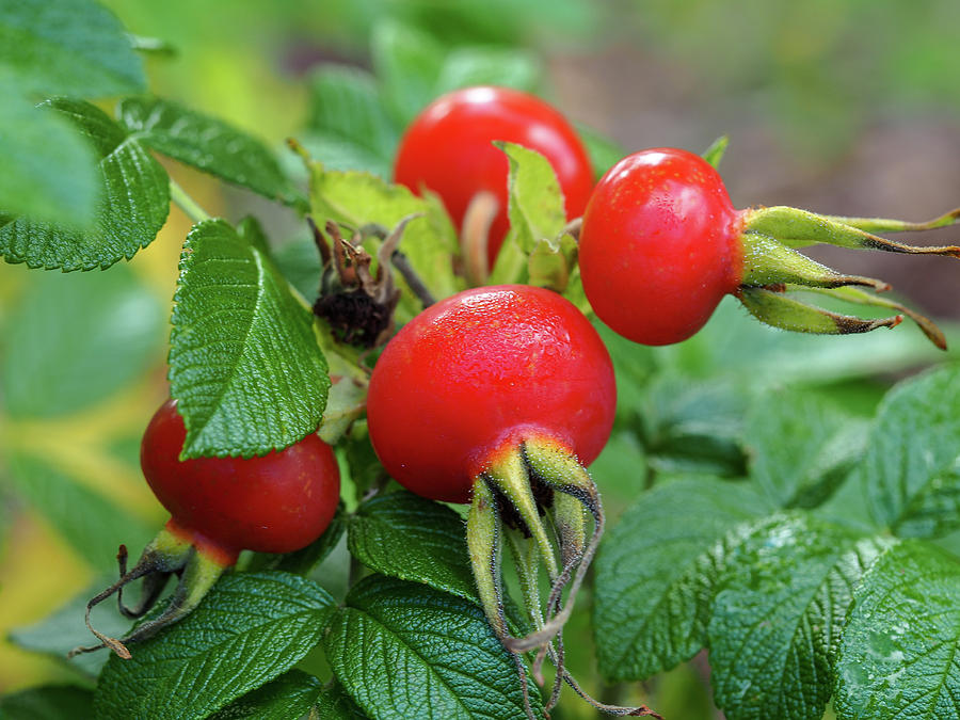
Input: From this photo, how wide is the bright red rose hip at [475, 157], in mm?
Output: 24 mm
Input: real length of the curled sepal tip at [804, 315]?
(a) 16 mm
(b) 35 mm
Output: (a)
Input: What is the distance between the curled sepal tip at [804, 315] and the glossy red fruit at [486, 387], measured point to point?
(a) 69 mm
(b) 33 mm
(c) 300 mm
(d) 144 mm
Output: (b)
